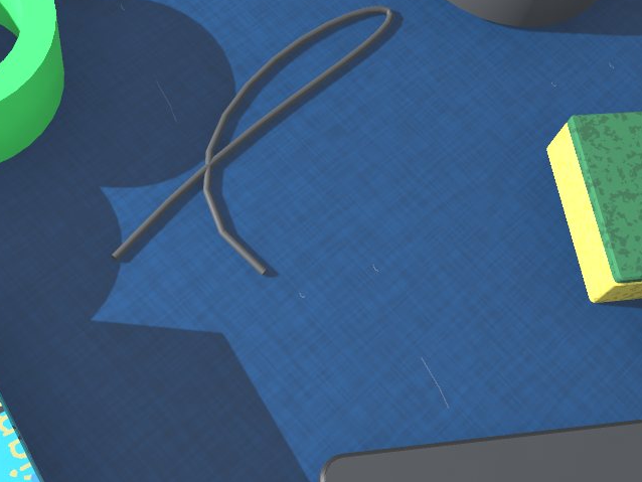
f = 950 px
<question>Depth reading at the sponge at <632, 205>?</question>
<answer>The camera is 44.6 cm from the sponge at <632, 205>.</answer>
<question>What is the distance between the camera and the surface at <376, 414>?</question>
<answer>Roughly 41.9 cm.</answer>
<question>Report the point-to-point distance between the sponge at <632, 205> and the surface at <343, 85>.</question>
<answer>That's roughly 15.4 cm.</answer>
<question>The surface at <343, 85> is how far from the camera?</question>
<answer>Maybe 48.6 cm.</answer>
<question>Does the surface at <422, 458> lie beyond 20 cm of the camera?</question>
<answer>Yes.</answer>
